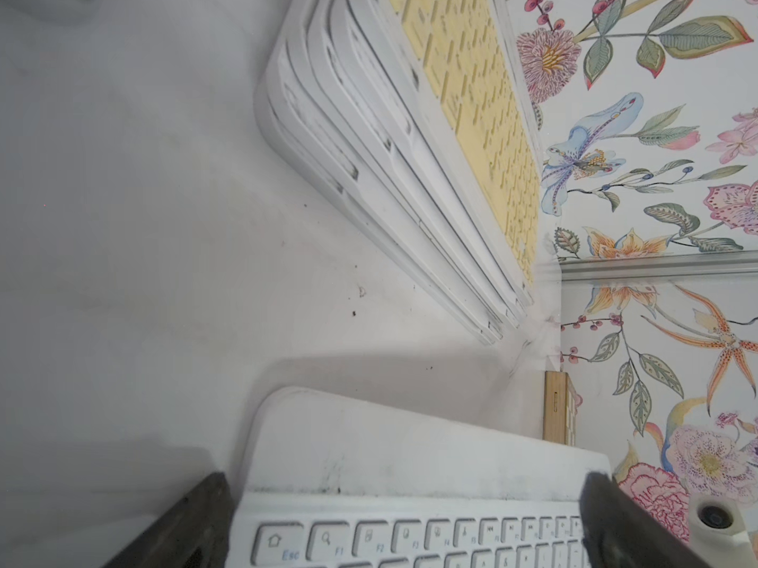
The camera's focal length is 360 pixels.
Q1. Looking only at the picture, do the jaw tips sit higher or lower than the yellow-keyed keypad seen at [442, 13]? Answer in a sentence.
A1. In the picture, the jaw tips appear lower than the yellow-keyed keypad seen at [442, 13].

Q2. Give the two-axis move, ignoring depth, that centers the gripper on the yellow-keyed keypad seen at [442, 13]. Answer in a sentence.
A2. The offset is 1.4cm right and 11.8cm up.

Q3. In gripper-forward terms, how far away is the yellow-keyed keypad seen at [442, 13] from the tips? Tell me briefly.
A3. 11.5cm or so.

